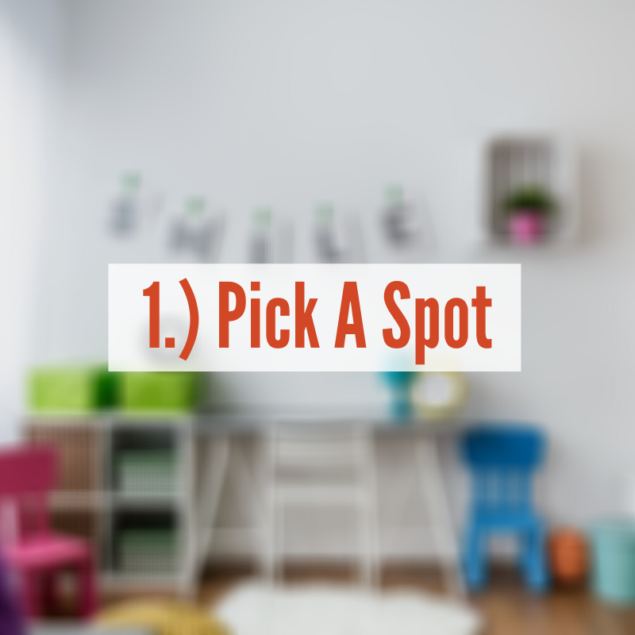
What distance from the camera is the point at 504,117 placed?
3.87m

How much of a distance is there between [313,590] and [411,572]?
20.9 inches

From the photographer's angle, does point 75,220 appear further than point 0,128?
Yes

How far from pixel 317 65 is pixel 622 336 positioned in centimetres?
185

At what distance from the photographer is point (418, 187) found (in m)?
3.87

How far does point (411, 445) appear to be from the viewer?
12.7 feet

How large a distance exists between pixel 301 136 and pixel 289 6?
61cm

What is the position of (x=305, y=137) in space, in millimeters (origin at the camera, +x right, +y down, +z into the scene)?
(-52, -819, 3895)

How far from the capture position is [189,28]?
3.93 metres

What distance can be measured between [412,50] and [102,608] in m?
2.71

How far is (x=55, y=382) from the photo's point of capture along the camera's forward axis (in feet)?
11.6

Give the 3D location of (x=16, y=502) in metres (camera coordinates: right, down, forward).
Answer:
(-1.09, 0.67, 3.10)

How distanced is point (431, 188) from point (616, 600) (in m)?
1.90

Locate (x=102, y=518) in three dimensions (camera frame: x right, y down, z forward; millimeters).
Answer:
(-883, 827, 3516)

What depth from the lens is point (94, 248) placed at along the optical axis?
3.92 meters

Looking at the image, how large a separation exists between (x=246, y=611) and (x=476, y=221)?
73.3 inches

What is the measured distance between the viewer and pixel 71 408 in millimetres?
3521

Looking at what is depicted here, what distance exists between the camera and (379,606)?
3.26 meters

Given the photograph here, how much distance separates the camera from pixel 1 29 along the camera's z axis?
11.1 ft
